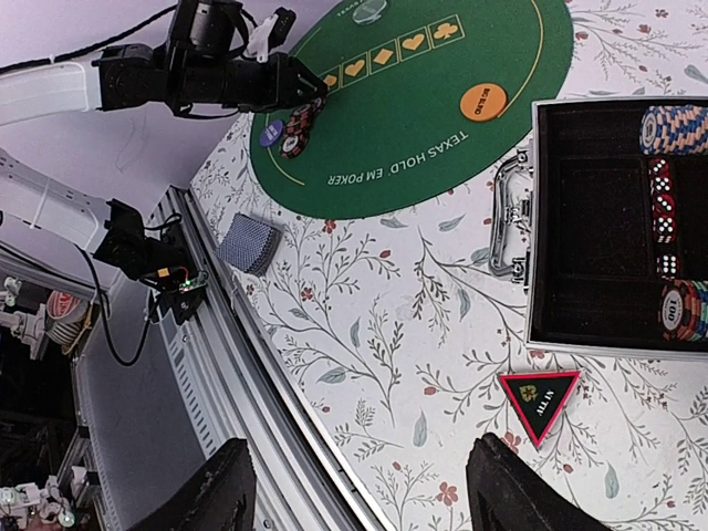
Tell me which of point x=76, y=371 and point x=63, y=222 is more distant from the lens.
Point x=76, y=371, it's more distant.

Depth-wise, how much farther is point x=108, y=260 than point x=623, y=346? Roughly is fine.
0.24 m farther.

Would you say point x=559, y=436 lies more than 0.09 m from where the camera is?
Yes

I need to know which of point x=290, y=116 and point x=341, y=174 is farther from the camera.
Point x=290, y=116 is more distant.

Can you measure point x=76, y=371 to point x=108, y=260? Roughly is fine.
roughly 0.54 m

